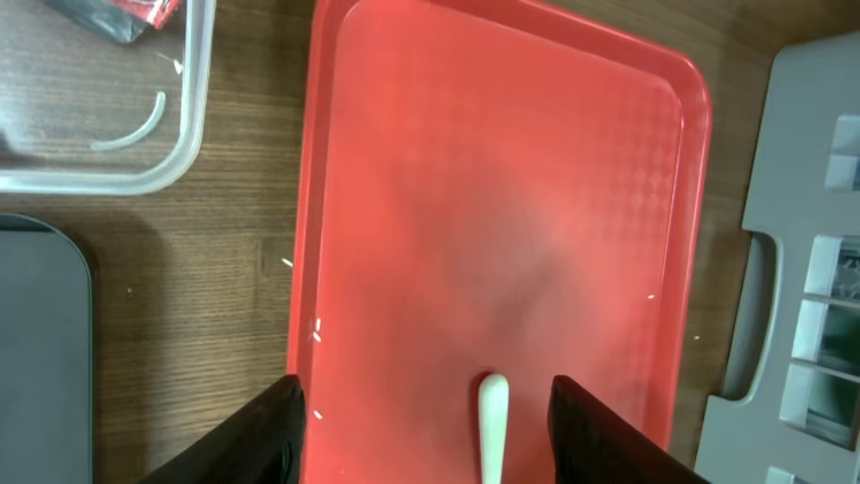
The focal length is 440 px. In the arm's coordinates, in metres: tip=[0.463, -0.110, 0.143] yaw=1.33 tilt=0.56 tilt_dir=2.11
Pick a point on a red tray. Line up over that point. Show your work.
Red tray: pixel (508, 123)
Going straight down, the gripper lands at: (315, 287)
Gap right in the picture ≈ 0.121 m
Gap up in the picture ≈ 0.096 m
Picture right, in the arm's axes = (cos(yaw), sin(yaw)) = (cos(1.33), sin(1.33)) = (0.238, 0.971)
Picture up, in the arm's axes = (-sin(yaw), cos(yaw)) = (-0.971, 0.238)
Move = gap right * picture right + gap up * picture up = 0.121 * (0.238, 0.971) + 0.096 * (-0.971, 0.238) = (-0.064, 0.140) m
New position = tip + move = (0.463, -0.110) + (-0.064, 0.140) = (0.399, 0.030) m
Distance to move = sqrt((-0.064)^2 + 0.140^2) = 0.154 m
Lined up before moving (within 0.02 m)? 0.154 >= 0.02, so no
